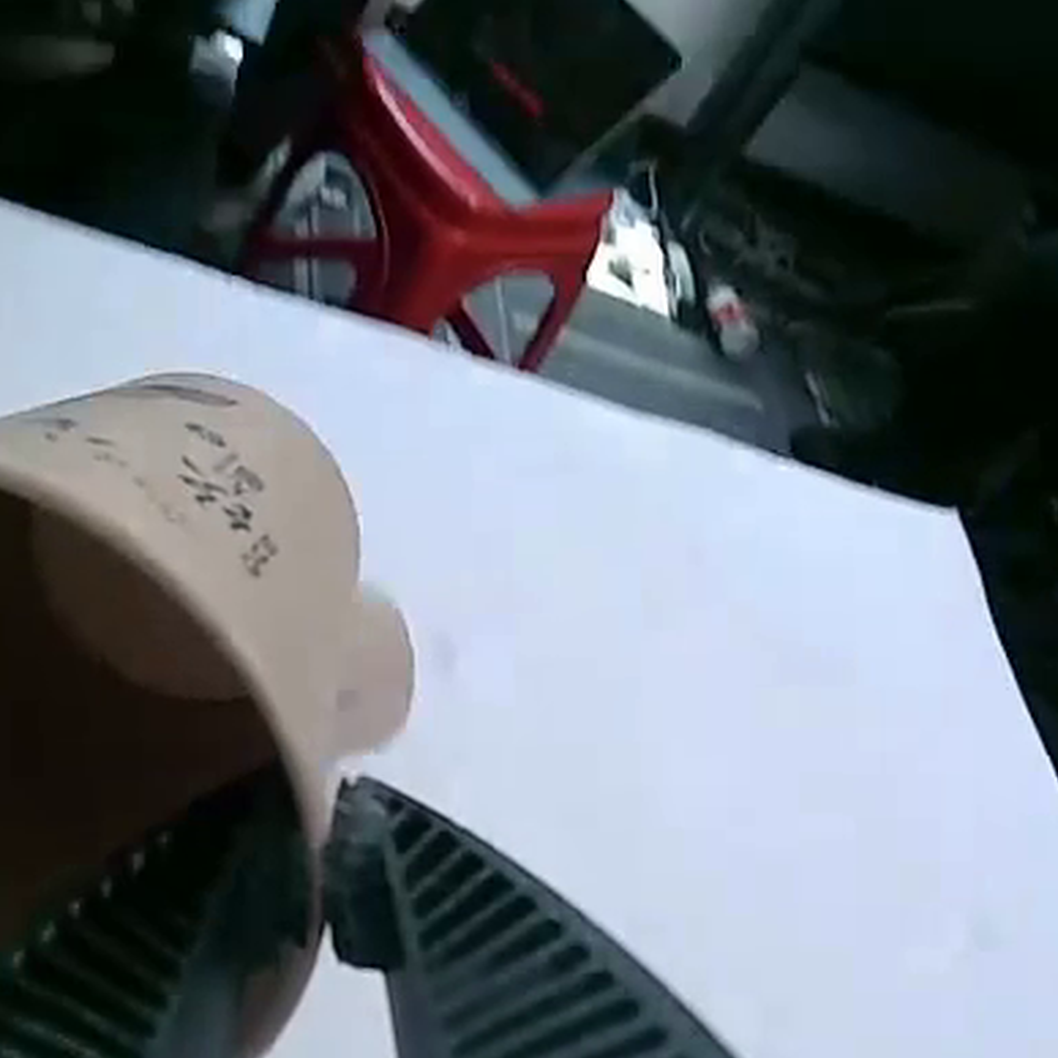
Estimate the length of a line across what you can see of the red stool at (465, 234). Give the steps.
True size ≈ 36.7 cm
Opposite edges: (293, 153), (581, 290)
Size in pixels = √((581 − 293)² + (290 − 153)²) = 319 px
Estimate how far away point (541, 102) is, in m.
1.311
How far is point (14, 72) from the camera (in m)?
0.743
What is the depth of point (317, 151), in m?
1.361
